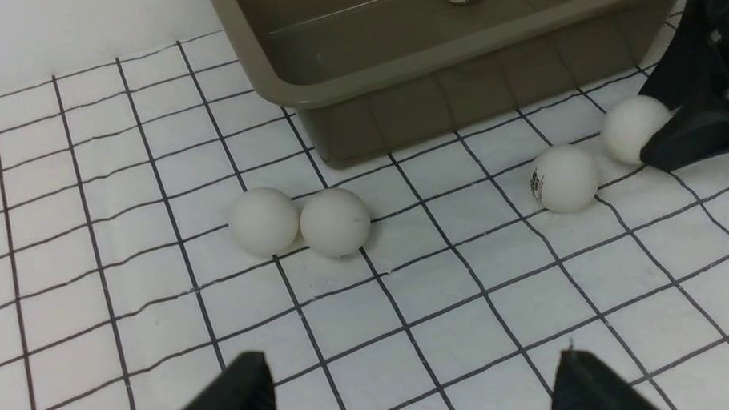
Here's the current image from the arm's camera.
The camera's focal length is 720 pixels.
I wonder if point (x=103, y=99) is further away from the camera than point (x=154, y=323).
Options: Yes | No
Yes
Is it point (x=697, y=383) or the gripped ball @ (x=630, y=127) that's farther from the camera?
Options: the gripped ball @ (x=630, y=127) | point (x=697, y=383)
the gripped ball @ (x=630, y=127)
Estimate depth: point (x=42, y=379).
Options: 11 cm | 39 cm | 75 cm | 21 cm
39 cm
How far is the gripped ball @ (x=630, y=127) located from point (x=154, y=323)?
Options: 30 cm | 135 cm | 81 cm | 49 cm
30 cm
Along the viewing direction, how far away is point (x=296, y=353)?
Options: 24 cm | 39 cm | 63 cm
39 cm
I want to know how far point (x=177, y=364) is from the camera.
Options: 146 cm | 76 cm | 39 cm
39 cm
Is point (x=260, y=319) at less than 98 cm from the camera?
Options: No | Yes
Yes
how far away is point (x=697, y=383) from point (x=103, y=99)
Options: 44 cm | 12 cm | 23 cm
44 cm
